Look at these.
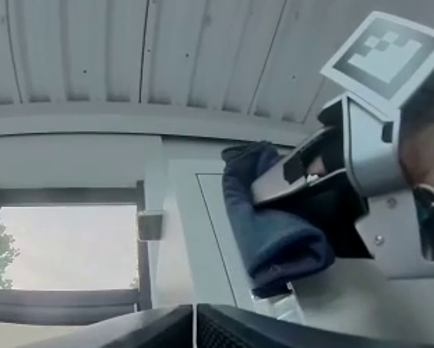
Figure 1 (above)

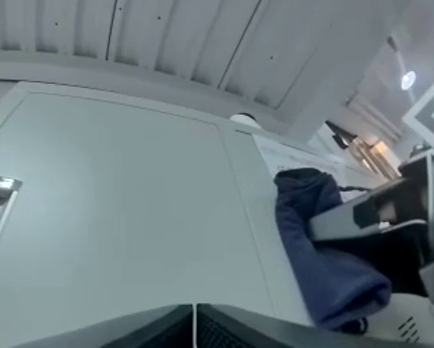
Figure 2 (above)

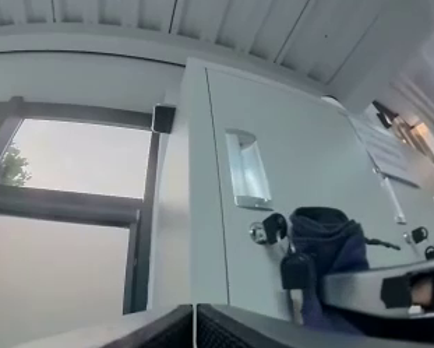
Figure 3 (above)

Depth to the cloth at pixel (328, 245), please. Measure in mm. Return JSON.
{"estimate_mm": 152}
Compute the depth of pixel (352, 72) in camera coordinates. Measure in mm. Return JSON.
{"estimate_mm": 1340}
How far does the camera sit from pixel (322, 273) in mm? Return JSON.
{"estimate_mm": 152}
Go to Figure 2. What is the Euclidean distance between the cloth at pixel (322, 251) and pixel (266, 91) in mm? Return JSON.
{"estimate_mm": 1491}
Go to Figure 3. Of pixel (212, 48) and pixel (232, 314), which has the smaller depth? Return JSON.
{"estimate": "pixel (232, 314)"}
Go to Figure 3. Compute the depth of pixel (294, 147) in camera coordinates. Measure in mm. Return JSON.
{"estimate_mm": 286}
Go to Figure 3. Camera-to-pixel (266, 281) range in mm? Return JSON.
{"estimate_mm": 162}
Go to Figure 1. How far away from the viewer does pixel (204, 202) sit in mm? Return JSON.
{"estimate_mm": 225}
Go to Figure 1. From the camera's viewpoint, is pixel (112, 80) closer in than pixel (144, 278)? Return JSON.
{"estimate": false}
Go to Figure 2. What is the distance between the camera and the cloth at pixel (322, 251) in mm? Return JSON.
{"estimate_mm": 176}
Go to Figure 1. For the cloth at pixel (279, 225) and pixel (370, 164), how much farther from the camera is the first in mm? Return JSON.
{"estimate_mm": 57}
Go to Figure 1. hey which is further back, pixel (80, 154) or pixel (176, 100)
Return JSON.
{"estimate": "pixel (176, 100)"}
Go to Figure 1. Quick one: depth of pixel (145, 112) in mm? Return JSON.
{"estimate_mm": 1130}
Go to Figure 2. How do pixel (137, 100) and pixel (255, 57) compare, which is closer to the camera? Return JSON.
{"estimate": "pixel (137, 100)"}
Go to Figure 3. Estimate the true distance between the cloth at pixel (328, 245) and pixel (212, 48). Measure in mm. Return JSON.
{"estimate_mm": 1369}
